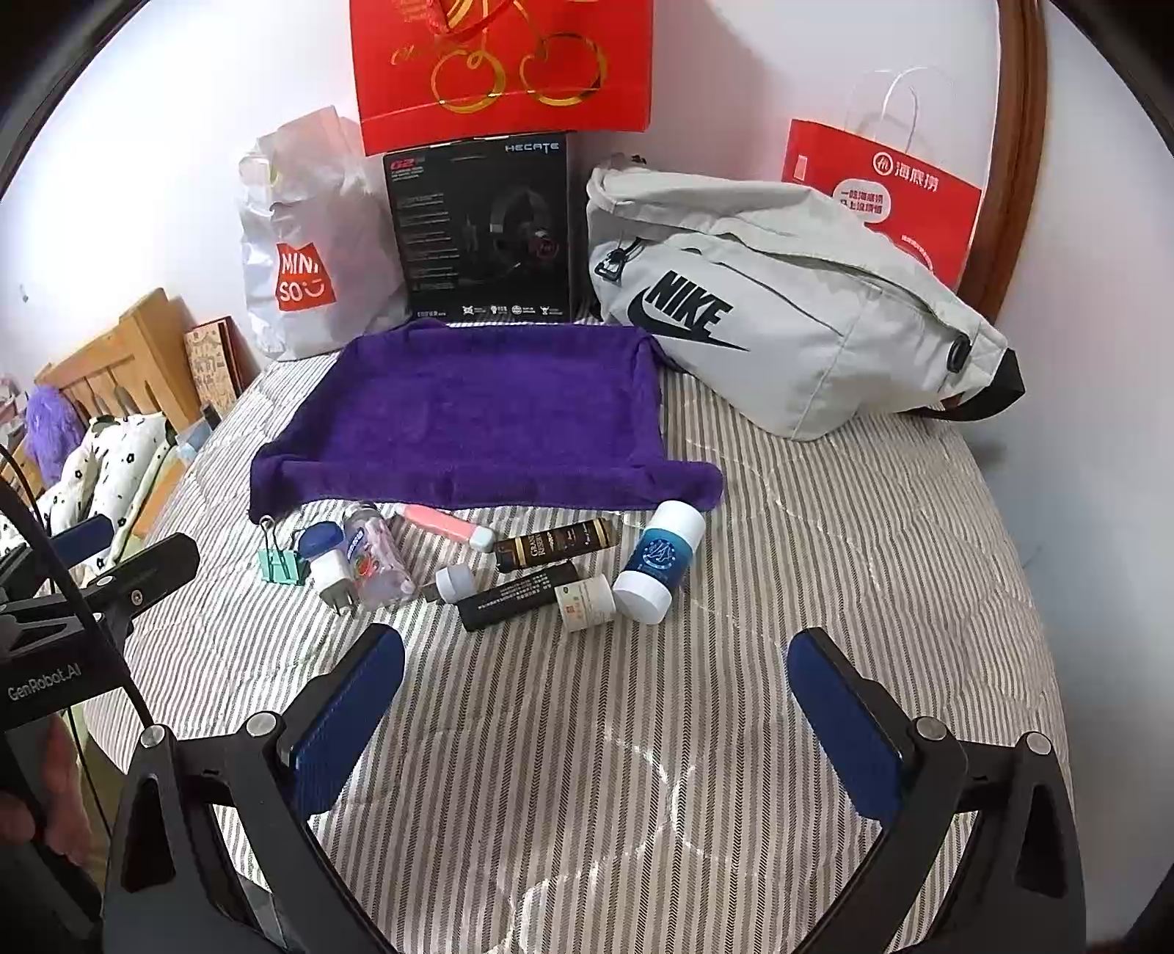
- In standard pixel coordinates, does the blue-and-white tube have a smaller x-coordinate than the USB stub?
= no
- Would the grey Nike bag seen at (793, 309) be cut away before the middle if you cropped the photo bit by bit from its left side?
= no
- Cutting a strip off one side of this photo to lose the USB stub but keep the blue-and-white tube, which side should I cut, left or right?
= left
